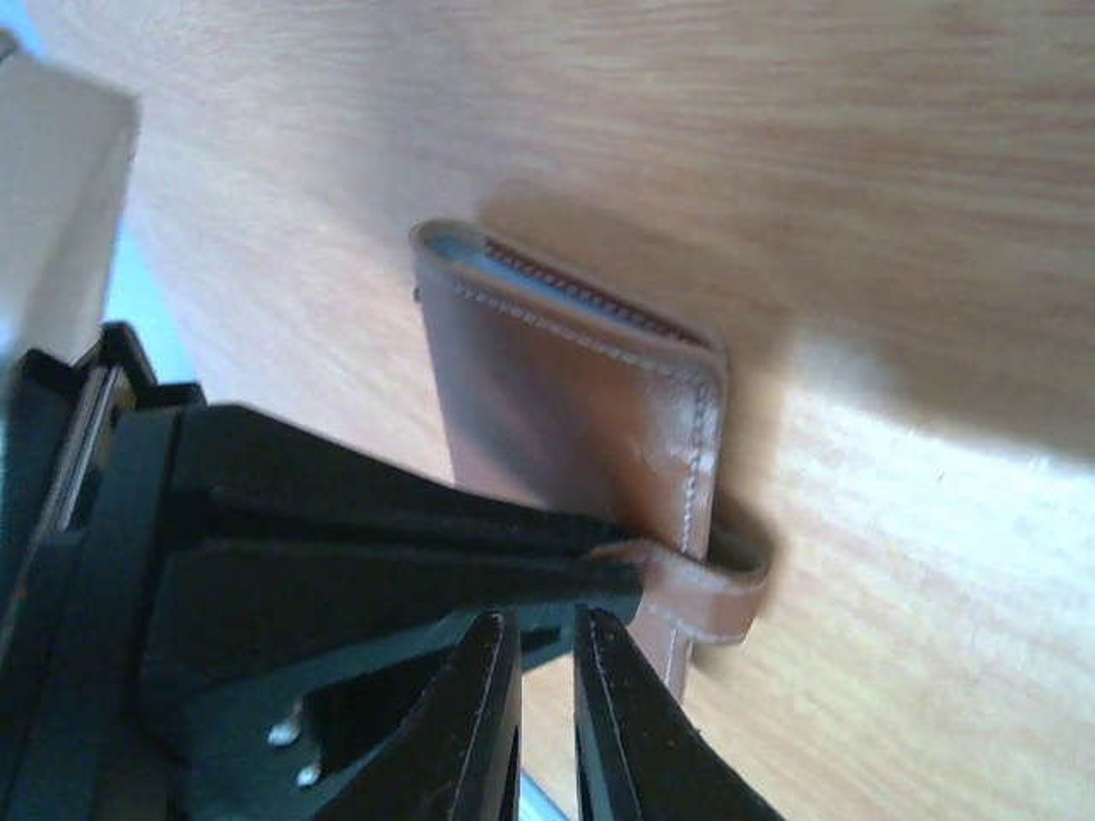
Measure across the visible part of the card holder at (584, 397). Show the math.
Real span ≈ 9.3 cm
Edges: (410, 242), (766, 583)
Span in pixels = sqrt((766 - 410)^2 + (583 - 242)^2) = 493 px
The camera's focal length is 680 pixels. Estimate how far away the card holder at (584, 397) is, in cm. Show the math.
Distance from the camera = focal length * real span / span in pixels = 680 * 9.3 / 493 = 12.8 cm
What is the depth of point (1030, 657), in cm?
9.2
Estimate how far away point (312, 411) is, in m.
0.32
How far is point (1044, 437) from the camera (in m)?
0.08
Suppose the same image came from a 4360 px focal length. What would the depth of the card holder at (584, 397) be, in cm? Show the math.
Distance from the camera = focal length * real span / span in pixels = 4360 * 9.3 / 493 = 82.2 cm
